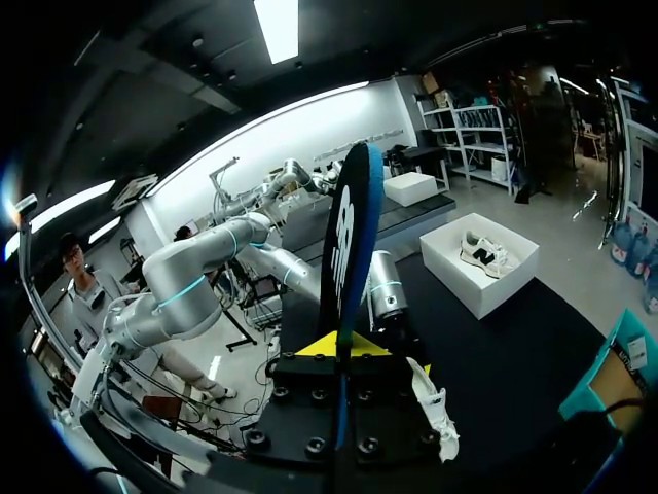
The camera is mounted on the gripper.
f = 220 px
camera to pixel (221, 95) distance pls Somewhere near 2.37 m.
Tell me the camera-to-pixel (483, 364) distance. It's 0.44 m away.
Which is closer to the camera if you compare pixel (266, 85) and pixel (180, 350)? That's pixel (180, 350).
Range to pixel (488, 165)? It's roughly 3.31 m from the lens.
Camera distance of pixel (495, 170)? 2.68 m from the camera.
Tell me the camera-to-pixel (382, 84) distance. I'd estimate 3.74 m.
